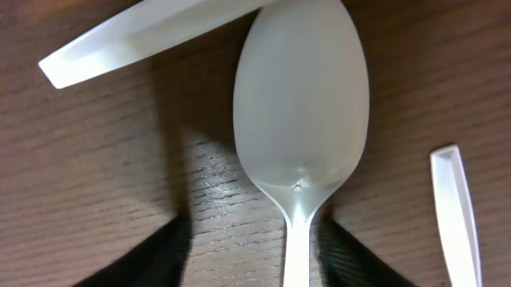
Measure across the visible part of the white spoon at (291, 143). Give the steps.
Physical size ≈ 3.6 cm
Edge pixels: (235, 143), (363, 143)
Size in the image = 363 - 235 = 128 px
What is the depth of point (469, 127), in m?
0.08
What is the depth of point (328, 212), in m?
0.09
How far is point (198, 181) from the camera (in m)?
0.09
